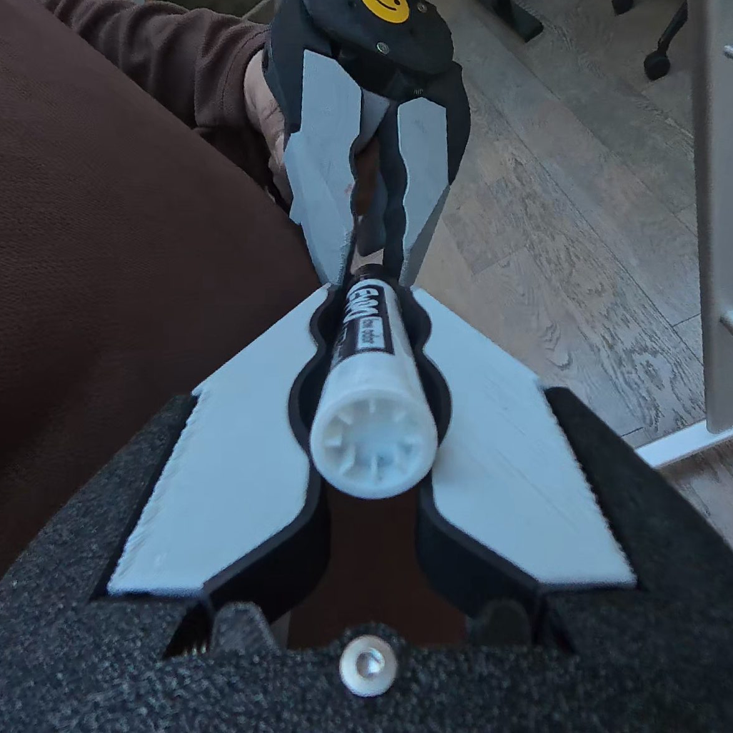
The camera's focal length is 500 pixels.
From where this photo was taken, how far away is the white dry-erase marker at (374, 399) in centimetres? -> 7.1
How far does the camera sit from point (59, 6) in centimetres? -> 27.8
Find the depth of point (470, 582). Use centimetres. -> 7.1
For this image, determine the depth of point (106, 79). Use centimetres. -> 20.6
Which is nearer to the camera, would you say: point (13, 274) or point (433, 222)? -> point (13, 274)
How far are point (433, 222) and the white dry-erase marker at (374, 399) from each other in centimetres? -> 14.7
